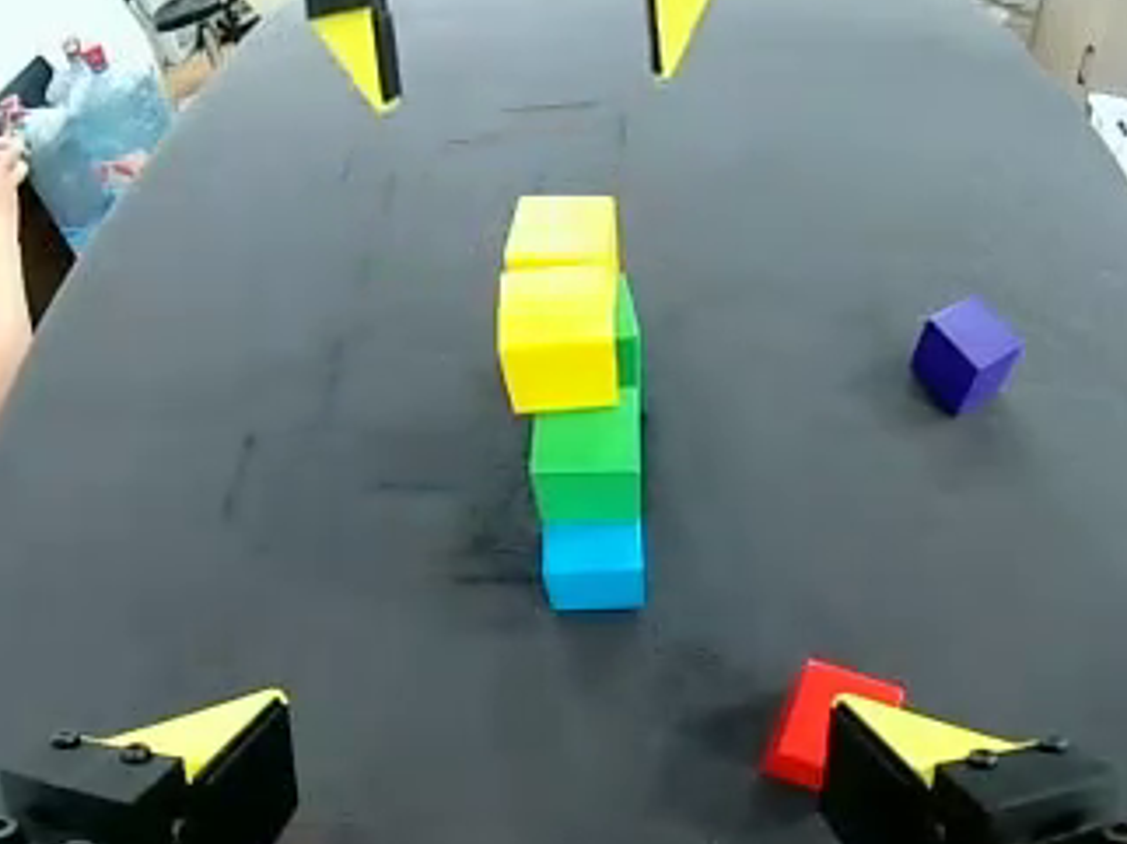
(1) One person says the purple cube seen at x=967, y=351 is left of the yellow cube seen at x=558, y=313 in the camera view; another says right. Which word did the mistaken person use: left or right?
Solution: left
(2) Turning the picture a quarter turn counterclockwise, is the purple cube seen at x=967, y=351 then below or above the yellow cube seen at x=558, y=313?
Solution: above
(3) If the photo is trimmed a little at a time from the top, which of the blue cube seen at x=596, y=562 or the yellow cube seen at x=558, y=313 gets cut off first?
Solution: the yellow cube
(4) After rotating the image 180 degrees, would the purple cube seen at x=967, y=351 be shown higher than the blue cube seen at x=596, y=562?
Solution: no
